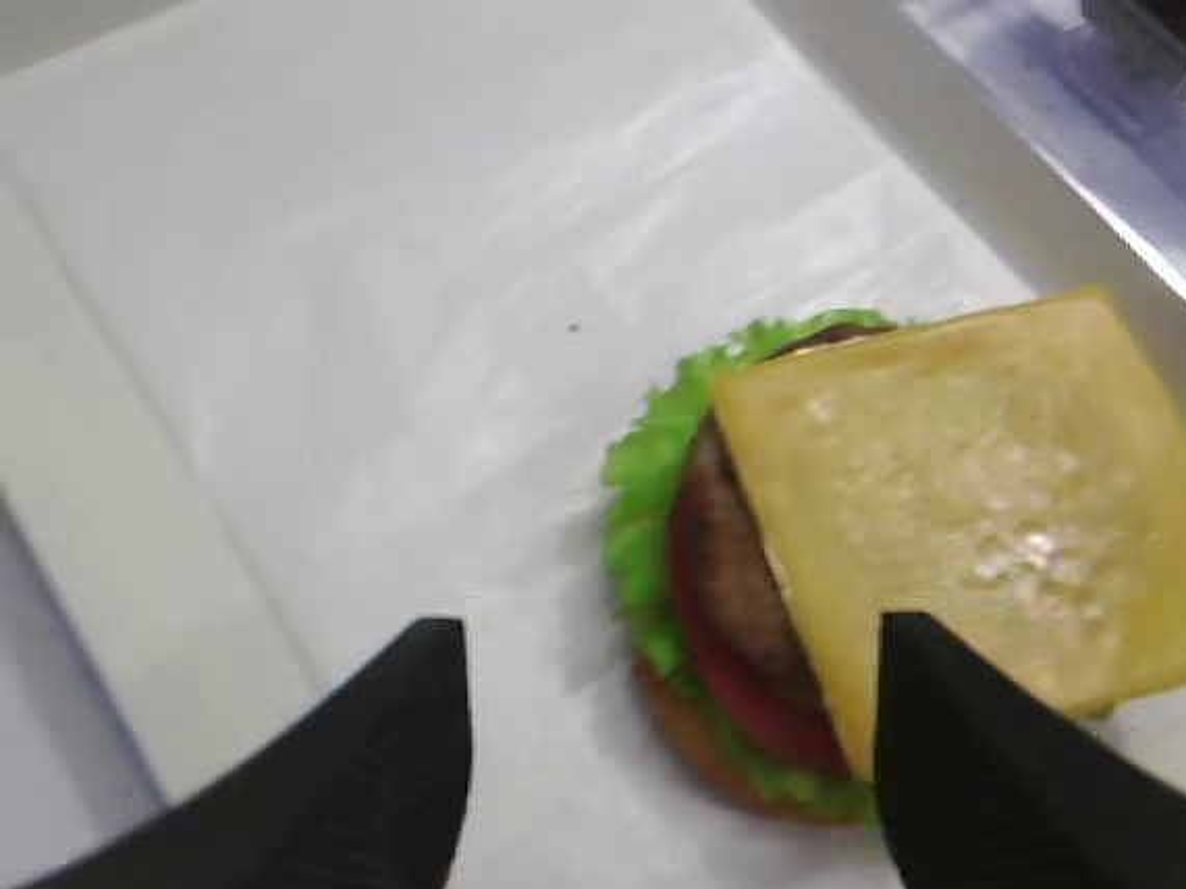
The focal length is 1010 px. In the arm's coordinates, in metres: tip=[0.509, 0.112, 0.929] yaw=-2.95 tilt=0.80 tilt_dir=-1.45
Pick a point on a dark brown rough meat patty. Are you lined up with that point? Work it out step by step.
Dark brown rough meat patty: pixel (734, 563)
Spot straight below the gripper: (633, 786)
Gap right in the picture ≈ 0.017 m
Gap up in the picture ≈ 0.035 m
Picture right, in the arm's axes = (cos(yaw), sin(yaw)) = (cos(-2.95), sin(-2.95)) = (-0.982, -0.190)
Picture up, in the arm's axes = (-sin(yaw), cos(yaw)) = (0.190, -0.982)
Move = gap right × picture right + gap up × picture up = 0.017 × (-0.982, -0.190) + 0.035 × (0.190, -0.982) = (-0.010, -0.038) m
Target = tip + move = (0.509, 0.112) + (-0.010, -0.038) = (0.499, 0.074) m
Distance to move = √((-0.010)² + (-0.038)²) = 0.039 m
Lined up (within 0.02 m)? 0.039 ≥ 0.02, so no
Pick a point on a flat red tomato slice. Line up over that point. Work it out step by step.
Flat red tomato slice: pixel (728, 676)
Spot straight below the gripper: (633, 786)
Gap right in the picture ≈ 0.016 m
Gap up in the picture ≈ 0.016 m
Picture right, in the arm's axes = (cos(yaw), sin(yaw)) = (cos(-2.95), sin(-2.95)) = (-0.982, -0.190)
Picture up, in the arm's axes = (-sin(yaw), cos(yaw)) = (0.190, -0.982)
Move = gap right × picture right + gap up × picture up = 0.016 × (-0.982, -0.190) + 0.016 × (0.190, -0.982) = (-0.013, -0.019) m
Target = tip + move = (0.509, 0.112) + (-0.013, -0.019) = (0.496, 0.093) m
Distance to move = √((-0.013)² + (-0.019)²) = 0.023 m
Lined up to begin with (within 0.02 m)? 0.023 ≥ 0.02, so no
